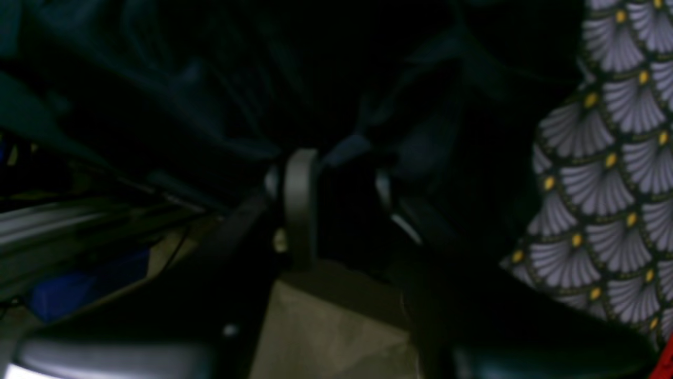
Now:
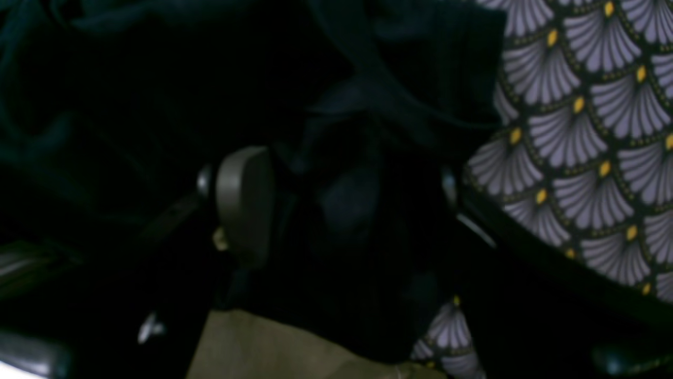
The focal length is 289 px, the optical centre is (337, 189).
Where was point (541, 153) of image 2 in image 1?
[614, 119]
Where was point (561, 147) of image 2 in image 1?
[633, 112]
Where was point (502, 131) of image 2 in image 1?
[577, 95]
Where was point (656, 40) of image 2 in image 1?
out of view
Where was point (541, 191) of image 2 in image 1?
[611, 154]
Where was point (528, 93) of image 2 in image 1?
[603, 60]
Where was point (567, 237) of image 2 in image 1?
[634, 199]
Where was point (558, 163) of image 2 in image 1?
[629, 128]
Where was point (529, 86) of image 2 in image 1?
[604, 54]
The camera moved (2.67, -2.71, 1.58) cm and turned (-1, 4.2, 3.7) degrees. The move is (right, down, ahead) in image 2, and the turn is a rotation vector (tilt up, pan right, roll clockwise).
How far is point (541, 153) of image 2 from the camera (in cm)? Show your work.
Same point in image 1: (614, 119)
Lens distortion: small
With the camera's turn undone = (614, 119) rotated by (1, -4.2, -3.7) degrees = (572, 102)
Shift in y = 102 - 153 = -51 px
Pixels from centre = 102 - 189 = -87 px
Depth = (focal length * move down - pixels from centre * move ahead) / shift = (289 * (-2.71) - (-87) * 1.58) / (-51) = (-783.19 - (-137.46)) / (-51) = -645.73 / (-51) = 12.7 cm
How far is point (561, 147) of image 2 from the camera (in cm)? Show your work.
Same point in image 1: (633, 112)
Lens distortion: small
With the camera's turn undone = (633, 112) rotated by (1, -4.2, -3.7) degrees = (589, 95)
Shift in y = 95 - 147 = -52 px
Pixels from centre = 95 - 189 = -94 px
Depth = (focal length * move down - pixels from centre * move ahead) / shift = (289 * (-2.71) - (-94) * 1.58) / (-52) = (-783.19 - (-148.52)) / (-52) = -634.67 / (-52) = 12.2 cm
